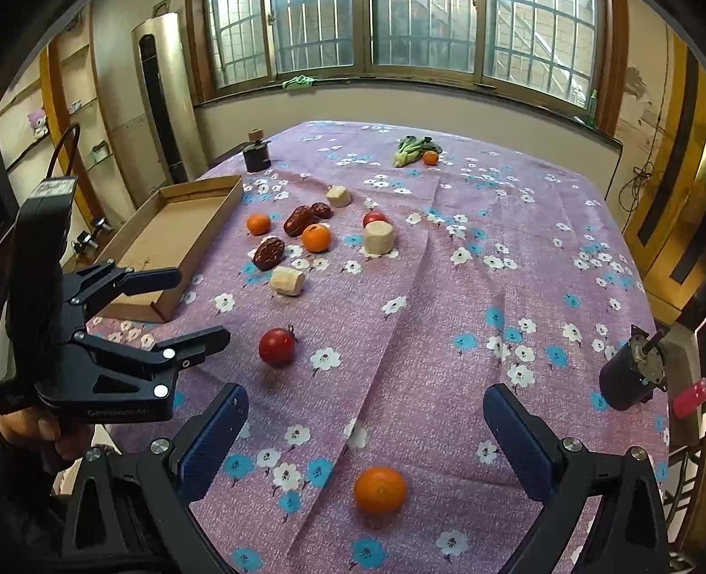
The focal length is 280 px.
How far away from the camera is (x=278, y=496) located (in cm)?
15.1

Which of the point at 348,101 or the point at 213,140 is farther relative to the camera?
the point at 213,140

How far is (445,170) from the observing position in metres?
0.502

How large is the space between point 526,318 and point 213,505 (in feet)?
1.092

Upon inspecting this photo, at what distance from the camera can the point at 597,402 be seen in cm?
17.4

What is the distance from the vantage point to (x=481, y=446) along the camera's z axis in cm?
17.2

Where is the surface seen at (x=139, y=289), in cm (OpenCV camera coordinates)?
(-17.2, -0.1, 17.9)

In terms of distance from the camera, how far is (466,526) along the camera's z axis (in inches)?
5.09

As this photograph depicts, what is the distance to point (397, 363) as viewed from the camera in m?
0.229

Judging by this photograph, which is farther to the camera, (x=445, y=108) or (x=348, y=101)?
(x=348, y=101)

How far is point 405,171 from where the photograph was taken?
489mm

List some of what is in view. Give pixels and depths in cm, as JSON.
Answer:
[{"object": "tomato", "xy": [277, 346], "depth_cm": 22.2}]

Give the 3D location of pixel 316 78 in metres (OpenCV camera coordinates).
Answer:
(-0.226, -1.230, 1.314)

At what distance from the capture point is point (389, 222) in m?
0.362

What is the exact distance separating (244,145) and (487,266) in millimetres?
1911

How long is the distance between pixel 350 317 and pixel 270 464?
0.152 metres

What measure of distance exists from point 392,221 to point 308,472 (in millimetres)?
304

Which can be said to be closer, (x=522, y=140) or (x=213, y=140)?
(x=522, y=140)
